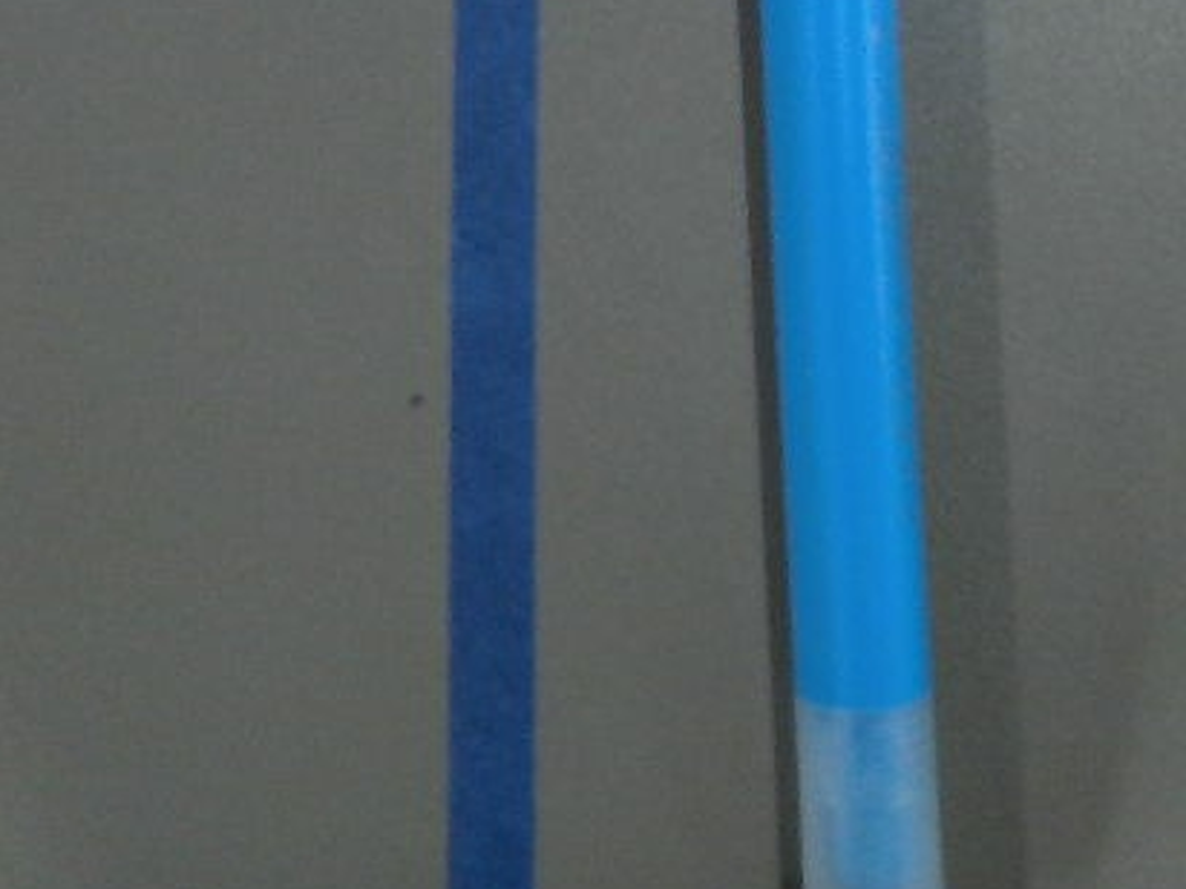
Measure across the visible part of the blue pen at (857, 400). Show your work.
True size ≈ 1.5 cm
Endpoints: (778, 404), (913, 398)
Apparent size = sqrt((913 - 778)^2 + (404 - 398)^2) = 135 px
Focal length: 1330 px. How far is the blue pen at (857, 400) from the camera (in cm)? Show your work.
Depth = focal length * true size / apparent size = 1330 * 1.5 / 135 = 14.8 cm
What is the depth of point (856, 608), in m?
0.143
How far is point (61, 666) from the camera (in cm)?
15.4
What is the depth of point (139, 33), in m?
0.159
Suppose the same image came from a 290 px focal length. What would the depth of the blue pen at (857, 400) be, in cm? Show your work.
Depth = focal length * true size / apparent size = 290 * 1.5 / 135 = 3.2 cm
